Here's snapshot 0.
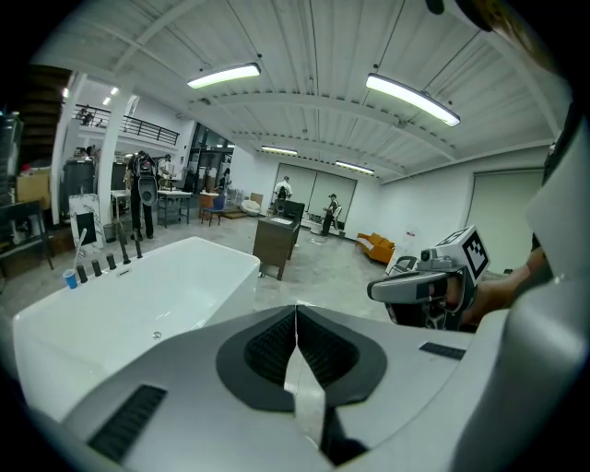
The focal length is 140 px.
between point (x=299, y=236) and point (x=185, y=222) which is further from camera point (x=299, y=236)
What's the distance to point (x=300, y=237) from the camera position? 4.34 meters
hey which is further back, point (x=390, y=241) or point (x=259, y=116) point (x=390, y=241)
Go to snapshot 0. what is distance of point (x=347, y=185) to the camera 4.83 meters
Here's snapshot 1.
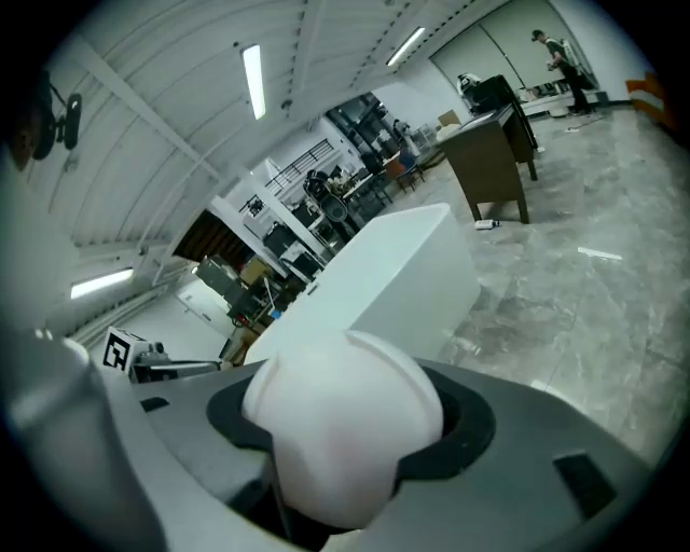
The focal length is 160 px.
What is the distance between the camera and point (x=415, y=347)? 0.68 meters
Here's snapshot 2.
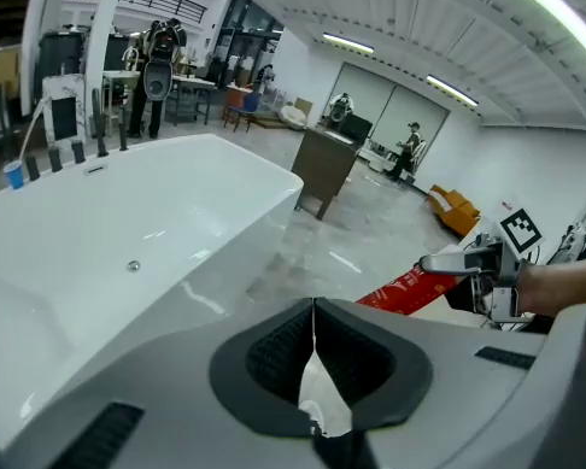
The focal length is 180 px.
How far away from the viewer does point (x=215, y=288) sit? 0.57 meters
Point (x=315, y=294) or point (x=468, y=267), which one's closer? point (x=468, y=267)
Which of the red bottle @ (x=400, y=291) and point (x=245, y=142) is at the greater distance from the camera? point (x=245, y=142)
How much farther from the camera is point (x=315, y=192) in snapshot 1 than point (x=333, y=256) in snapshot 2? 0.83 meters
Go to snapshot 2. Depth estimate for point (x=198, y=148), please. 0.86 meters
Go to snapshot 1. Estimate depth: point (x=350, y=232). 2.86 meters
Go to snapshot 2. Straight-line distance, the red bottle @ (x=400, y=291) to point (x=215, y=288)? 0.53 meters
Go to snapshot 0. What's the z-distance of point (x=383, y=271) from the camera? 3.05 meters
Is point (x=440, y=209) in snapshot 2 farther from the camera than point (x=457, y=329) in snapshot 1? yep
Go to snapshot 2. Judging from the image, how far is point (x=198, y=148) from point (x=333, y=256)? 1.19 meters
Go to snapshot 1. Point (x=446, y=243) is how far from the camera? 0.62 meters
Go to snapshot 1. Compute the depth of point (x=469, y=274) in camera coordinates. 0.73 meters
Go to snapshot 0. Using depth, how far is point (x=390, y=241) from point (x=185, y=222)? 5.66 meters
